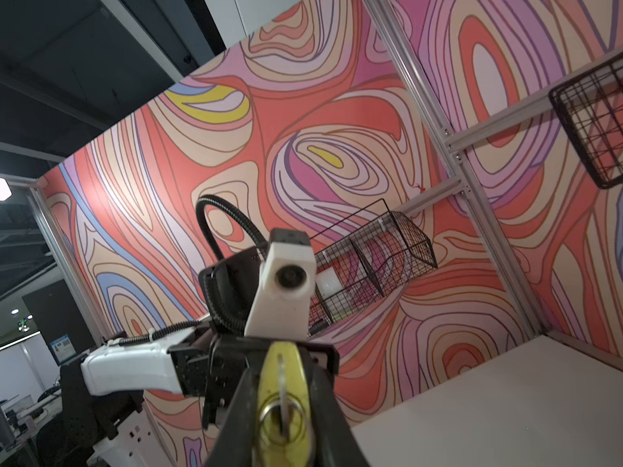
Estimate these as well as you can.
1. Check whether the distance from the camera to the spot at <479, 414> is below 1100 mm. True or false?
true
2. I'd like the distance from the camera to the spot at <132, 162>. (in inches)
26.2 in
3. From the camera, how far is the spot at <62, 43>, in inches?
81.5 in
